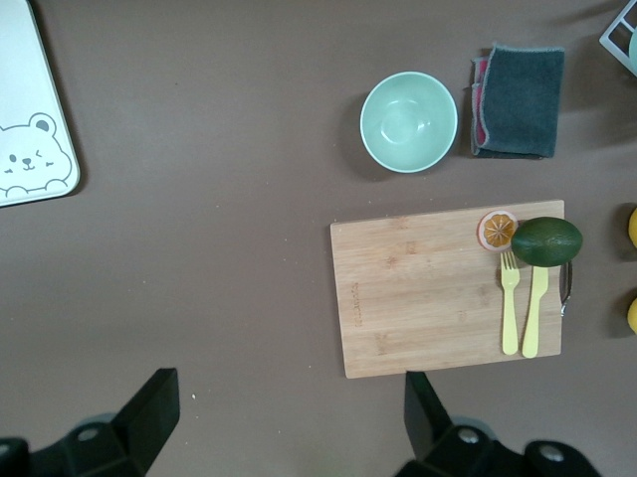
Estimate, in the real 3D scene, the distance from the pale green bowl at <410, 114> to the orange slice at <496, 229>. Give it in inches. Number only. 7.8
How wide do my fingers need to spread to hold the pale green bowl at <410, 114>? Give it in inches. Number only. 4.7
What's the z-distance of the pale green bowl at <410, 114> from the camera? Give it in inches. Number only. 19.9
